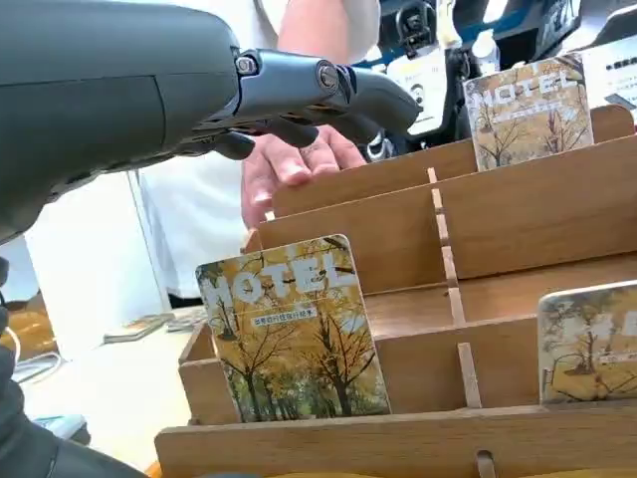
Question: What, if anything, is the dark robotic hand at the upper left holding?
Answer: Nothing

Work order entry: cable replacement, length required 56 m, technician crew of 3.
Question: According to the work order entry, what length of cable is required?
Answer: 56 m

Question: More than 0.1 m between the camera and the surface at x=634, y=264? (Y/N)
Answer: Y

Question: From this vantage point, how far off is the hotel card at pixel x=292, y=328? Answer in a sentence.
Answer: It's roughly 0.139 m from the lens.

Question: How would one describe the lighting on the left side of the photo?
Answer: Bright and overexposed

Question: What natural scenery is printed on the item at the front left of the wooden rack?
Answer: It is printed with a scene of trees with yellow autumn foliage.

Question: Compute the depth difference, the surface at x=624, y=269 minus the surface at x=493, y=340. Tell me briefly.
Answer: Looks like 0.076 m.

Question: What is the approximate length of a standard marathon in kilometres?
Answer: About 42.2 kilometres

